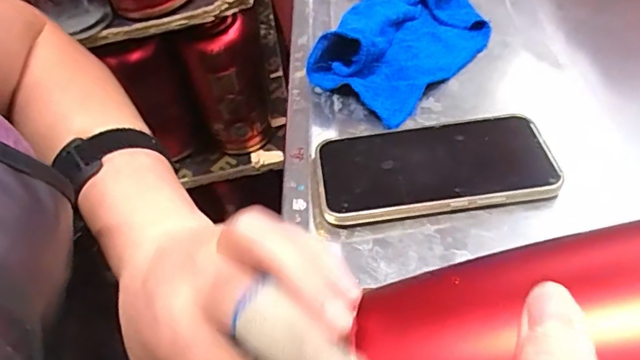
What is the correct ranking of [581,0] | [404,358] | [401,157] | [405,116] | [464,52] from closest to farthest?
[404,358]
[401,157]
[405,116]
[464,52]
[581,0]

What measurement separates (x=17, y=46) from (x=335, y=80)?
9.26 inches

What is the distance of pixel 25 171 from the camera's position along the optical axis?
0.754 feet

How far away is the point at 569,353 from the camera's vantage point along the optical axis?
0.146 meters

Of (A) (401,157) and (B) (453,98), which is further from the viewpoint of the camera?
(B) (453,98)

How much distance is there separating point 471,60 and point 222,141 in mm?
317

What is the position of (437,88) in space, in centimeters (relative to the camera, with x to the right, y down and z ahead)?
(9.6, -7.5, 43.0)

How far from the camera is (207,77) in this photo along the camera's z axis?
0.573 metres

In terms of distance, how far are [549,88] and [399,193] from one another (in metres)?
0.191

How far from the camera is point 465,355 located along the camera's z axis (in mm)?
190

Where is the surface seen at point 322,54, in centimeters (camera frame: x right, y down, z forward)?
(0.2, -10.5, 43.9)

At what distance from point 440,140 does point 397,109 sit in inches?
2.09

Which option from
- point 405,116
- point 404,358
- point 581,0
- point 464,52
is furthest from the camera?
point 581,0

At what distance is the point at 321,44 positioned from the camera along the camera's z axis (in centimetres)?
43.4

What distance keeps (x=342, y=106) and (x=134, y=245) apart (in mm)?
220

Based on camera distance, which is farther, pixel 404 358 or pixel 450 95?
pixel 450 95

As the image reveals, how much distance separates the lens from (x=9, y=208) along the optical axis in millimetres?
213

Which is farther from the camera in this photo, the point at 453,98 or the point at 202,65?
the point at 202,65

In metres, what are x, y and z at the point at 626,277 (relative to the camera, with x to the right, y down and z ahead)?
(0.101, 0.032, 0.174)

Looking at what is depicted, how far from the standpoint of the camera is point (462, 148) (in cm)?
36.7

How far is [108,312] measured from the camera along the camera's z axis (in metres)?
0.317

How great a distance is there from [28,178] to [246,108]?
380 millimetres

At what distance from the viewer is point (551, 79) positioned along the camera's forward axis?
1.465ft
